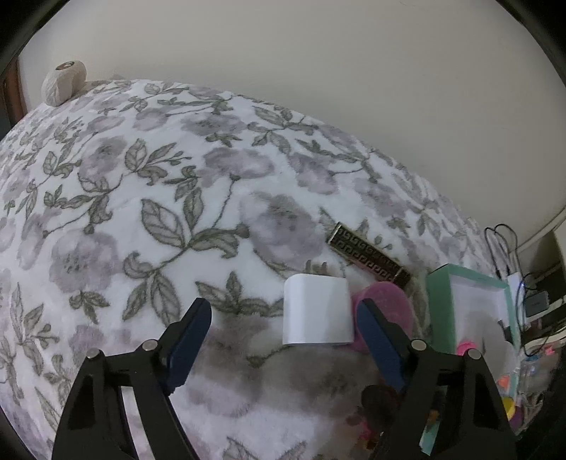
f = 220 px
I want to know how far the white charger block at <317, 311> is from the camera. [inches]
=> Estimated at 4.6 inches.
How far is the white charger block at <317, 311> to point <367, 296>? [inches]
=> Just about 1.5 inches.
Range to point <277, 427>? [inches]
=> Depth: 3.9 inches.
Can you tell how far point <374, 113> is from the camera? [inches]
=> The camera is 10.7 inches from point <374, 113>.
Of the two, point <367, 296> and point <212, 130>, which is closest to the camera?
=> It looks like point <367, 296> is nearer.
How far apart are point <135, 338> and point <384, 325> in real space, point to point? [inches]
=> roughly 5.5 inches
